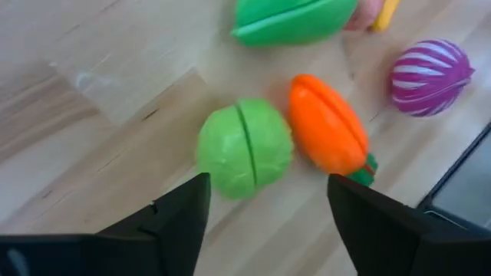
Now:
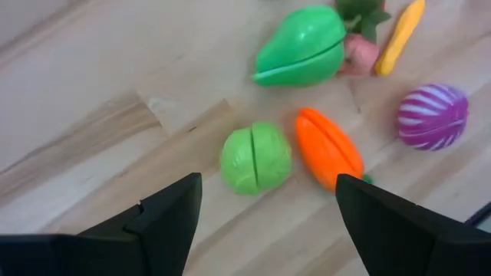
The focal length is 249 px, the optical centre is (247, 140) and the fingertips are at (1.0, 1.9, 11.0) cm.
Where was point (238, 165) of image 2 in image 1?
[228, 160]
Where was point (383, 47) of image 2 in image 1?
out of view
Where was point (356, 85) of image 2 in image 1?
[349, 45]
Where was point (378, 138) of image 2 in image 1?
[370, 107]
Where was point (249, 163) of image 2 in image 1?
[243, 156]
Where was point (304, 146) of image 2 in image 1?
[302, 124]
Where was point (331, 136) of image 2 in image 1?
[336, 108]
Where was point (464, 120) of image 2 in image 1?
[468, 80]
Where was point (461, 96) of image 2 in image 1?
[462, 52]
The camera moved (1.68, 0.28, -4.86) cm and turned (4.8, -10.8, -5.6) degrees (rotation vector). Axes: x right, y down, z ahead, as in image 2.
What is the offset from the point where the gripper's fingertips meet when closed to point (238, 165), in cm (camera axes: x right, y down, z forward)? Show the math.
In image 1: (228, 160)
Lens distortion: small
Without the rotation = (228, 160) rotated by (-4.8, 10.8, 5.6) degrees = (272, 182)
Disparity in x = 272 − 238 = 34 px
Pixels from centre = 272 − 247 = 25 px
Depth = (focal length × move right − pixels from centre × move ahead) ÷ disparity = (249 × 1.68 − 25 × (-4.86)) ÷ 34 = (418.32 − (-121.5)) ÷ 34 = 539.82 ÷ 34 = 15.9 cm
Right of the camera = (x − centre x) × depth ÷ focal length = (238 − 247) × 15.9 ÷ 249 = -0.6 cm
Down from the camera = (y − centre y) × depth ÷ focal length = (165 − 140) × 15.9 ÷ 249 = 1.6 cm
Offset = (right, down, depth) − fingertips = (-0.6, 1.6, 15.9) − (1.0, 1.9, 11.0) = (-1.6, -0.3, 4.9) cm
Between the fingers? no
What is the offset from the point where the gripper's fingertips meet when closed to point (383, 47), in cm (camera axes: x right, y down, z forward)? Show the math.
In image 1: out of view, so can't triangulate
Depth ≈ 20.4 cm
Right of the camera ≈ 11.3 cm
Down from the camera ≈ -7.8 cm
Offset = (right, down, depth) − fingertips = (11.3, -7.8, 20.4) − (1.0, 1.9, 11.0) = (10.3, -9.7, 9.4) cm
Between the fingers? no
